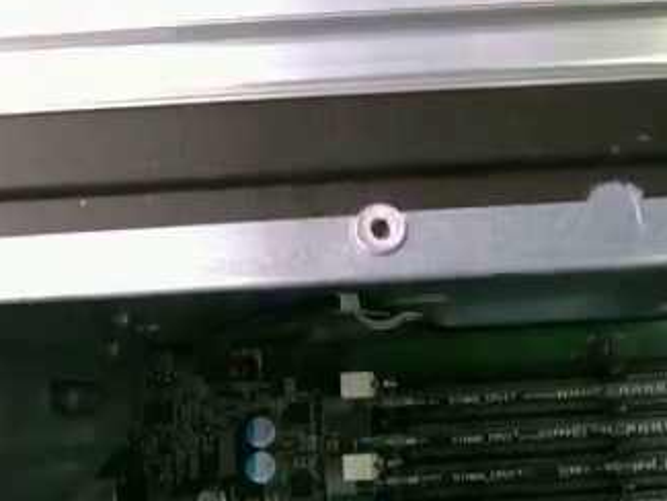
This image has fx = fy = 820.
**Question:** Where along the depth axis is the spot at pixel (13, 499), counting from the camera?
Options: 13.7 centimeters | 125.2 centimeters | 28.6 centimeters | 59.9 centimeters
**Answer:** 13.7 centimeters

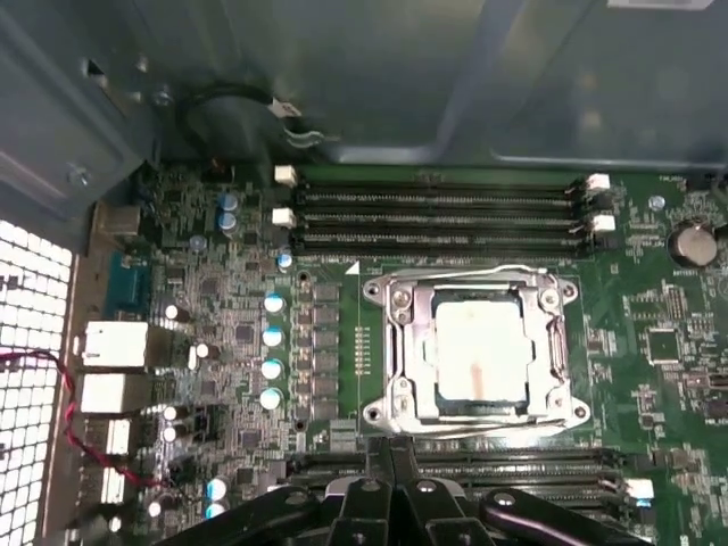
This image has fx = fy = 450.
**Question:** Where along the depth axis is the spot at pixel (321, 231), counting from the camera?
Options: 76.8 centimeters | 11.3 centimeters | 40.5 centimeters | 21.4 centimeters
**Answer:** 21.4 centimeters

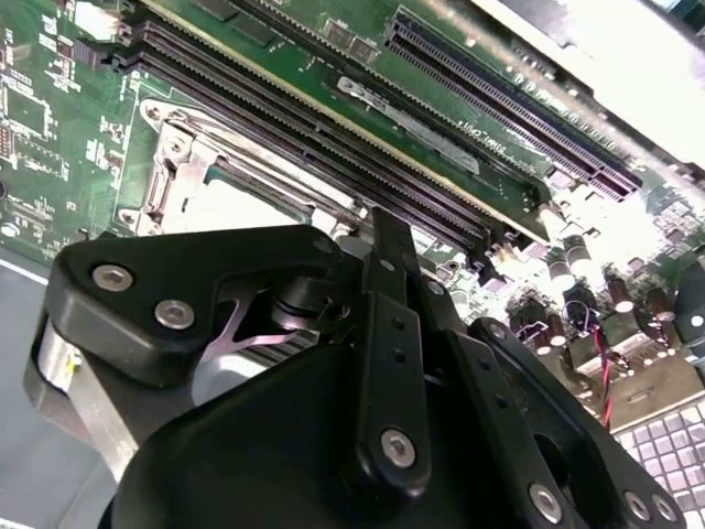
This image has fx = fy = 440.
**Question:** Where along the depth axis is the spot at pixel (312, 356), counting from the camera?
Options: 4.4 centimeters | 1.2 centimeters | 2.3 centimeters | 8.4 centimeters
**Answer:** 8.4 centimeters

